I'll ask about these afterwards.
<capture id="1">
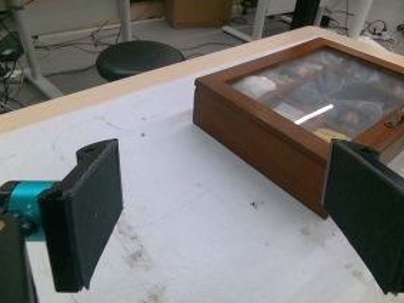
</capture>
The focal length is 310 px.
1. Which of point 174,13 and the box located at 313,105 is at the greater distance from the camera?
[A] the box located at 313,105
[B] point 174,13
B
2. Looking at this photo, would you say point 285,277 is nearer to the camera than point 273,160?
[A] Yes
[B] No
A
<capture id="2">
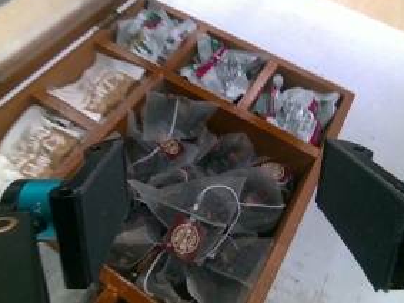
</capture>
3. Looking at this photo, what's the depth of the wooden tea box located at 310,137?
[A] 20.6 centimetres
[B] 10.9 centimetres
A
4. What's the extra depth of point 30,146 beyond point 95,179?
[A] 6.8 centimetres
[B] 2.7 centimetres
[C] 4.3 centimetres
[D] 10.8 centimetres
D
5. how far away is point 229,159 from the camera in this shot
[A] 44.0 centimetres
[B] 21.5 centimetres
B
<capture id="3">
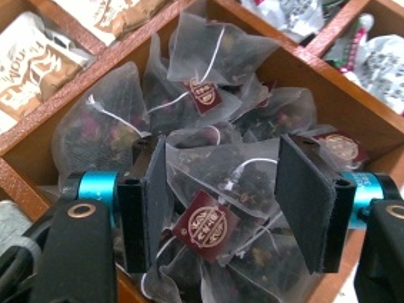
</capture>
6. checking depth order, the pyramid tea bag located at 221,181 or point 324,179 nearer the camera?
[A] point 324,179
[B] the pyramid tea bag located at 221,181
A
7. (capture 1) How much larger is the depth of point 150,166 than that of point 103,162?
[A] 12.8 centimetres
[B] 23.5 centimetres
B
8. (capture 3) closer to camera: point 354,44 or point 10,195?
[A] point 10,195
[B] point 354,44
A
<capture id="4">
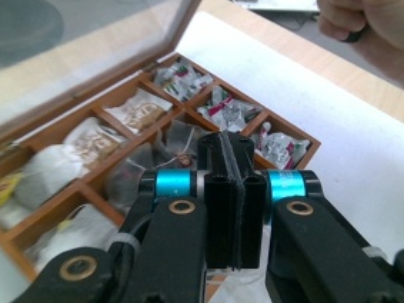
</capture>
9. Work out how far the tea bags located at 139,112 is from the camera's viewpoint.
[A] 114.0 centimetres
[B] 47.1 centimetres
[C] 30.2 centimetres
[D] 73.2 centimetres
C
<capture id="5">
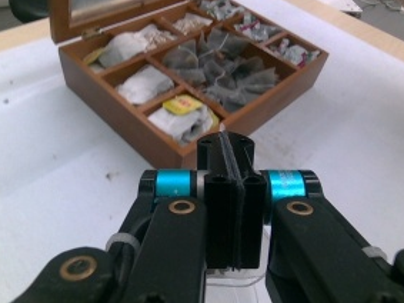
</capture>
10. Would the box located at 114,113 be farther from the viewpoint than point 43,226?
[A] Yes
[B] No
A
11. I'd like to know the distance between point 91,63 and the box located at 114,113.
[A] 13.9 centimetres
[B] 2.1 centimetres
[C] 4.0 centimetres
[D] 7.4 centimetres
D
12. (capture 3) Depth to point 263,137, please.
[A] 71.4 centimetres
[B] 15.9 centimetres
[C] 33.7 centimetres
B
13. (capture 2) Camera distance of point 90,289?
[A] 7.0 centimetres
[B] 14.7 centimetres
B
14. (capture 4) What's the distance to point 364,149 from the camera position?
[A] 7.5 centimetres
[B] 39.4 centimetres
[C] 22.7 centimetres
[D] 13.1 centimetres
B
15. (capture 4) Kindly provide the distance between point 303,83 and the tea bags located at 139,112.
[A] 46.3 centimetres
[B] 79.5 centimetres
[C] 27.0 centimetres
C
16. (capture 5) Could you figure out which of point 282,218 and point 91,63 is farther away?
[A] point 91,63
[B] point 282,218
A
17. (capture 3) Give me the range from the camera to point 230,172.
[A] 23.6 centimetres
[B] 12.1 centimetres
B
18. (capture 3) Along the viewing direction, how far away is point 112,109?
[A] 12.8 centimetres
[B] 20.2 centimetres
A
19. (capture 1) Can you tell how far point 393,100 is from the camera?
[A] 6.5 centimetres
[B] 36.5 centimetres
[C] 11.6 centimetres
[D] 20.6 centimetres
B
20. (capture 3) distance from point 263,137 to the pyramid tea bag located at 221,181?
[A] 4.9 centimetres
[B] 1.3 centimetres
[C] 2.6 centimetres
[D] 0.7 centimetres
A
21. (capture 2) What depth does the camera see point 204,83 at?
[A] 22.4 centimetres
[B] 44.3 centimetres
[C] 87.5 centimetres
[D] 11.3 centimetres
A
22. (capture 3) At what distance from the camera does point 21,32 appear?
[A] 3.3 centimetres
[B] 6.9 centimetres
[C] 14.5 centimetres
C
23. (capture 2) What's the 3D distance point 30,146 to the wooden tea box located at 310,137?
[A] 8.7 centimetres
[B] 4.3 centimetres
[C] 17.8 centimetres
C
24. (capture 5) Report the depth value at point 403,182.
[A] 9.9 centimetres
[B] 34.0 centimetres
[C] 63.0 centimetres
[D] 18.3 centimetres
B
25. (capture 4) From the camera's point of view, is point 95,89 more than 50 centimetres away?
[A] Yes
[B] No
B
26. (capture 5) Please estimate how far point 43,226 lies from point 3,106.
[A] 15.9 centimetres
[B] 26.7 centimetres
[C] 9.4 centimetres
A
